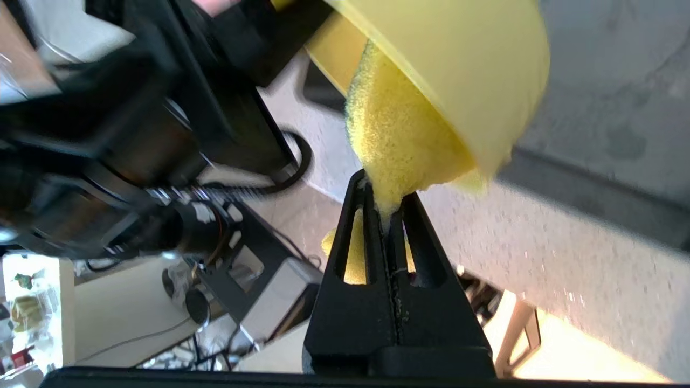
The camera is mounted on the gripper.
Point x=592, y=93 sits 18.3 inches from the camera.
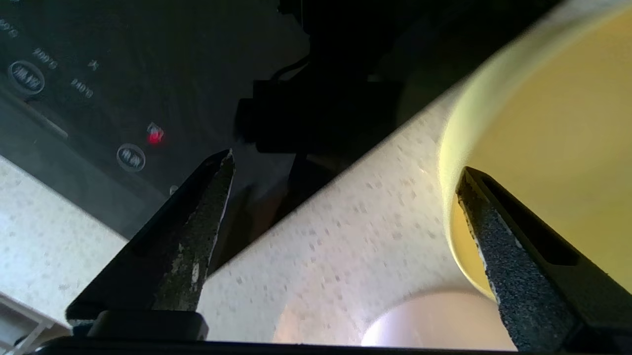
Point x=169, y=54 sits 4.9 inches from the camera.
